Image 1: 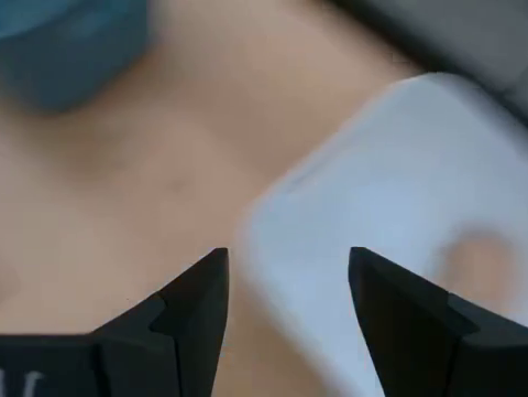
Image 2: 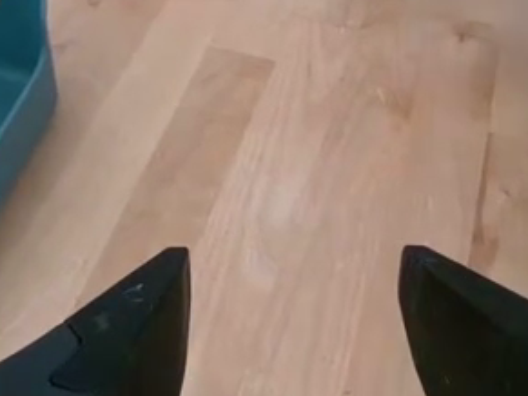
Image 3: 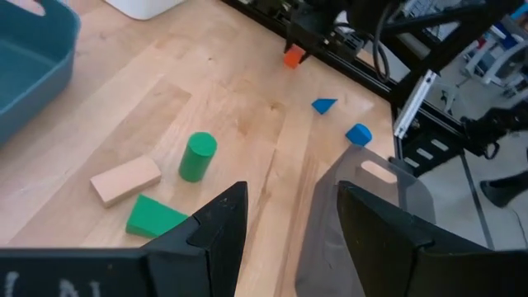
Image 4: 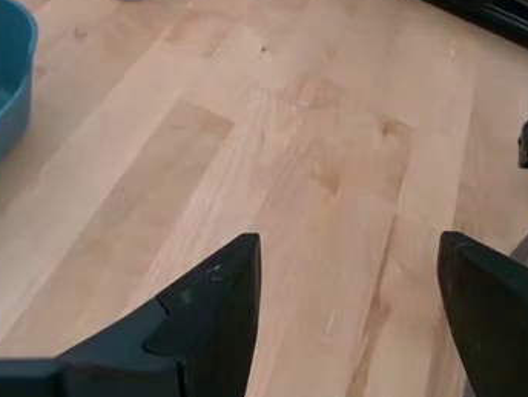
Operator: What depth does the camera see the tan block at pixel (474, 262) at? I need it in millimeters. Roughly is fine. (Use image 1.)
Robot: 210 mm
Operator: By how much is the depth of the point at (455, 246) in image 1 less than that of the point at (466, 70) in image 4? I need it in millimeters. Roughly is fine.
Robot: 275 mm
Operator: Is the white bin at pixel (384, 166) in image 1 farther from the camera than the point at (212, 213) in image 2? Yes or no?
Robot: No
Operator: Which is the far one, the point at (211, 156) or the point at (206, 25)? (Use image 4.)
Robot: The point at (206, 25)
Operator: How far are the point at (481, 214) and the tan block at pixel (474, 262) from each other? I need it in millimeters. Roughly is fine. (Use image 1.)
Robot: 33 mm
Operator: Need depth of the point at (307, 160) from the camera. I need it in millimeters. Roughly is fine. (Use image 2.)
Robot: 347 mm
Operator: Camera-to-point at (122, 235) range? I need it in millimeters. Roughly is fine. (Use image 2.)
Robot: 320 mm
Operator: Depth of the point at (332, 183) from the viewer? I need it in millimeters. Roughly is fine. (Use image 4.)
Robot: 375 mm
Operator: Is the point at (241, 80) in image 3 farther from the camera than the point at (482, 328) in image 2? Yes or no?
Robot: Yes
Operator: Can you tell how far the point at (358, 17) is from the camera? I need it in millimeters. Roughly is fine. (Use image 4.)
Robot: 495 mm
